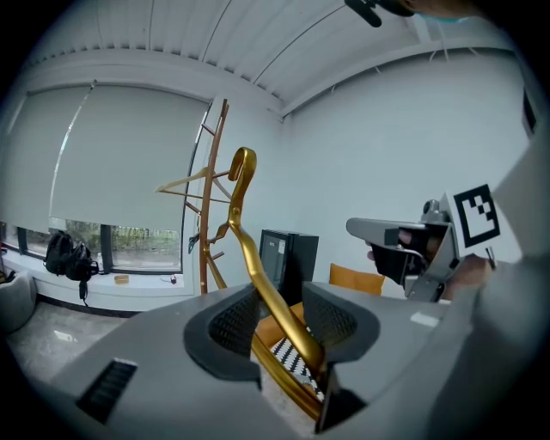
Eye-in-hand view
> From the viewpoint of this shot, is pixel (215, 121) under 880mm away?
No.
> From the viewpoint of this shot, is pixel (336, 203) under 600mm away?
No.
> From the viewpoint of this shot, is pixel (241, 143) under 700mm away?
No.
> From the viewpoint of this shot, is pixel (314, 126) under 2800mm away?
Yes.
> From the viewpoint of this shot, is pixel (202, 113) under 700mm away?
No.
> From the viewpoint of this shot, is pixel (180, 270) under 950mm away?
No.
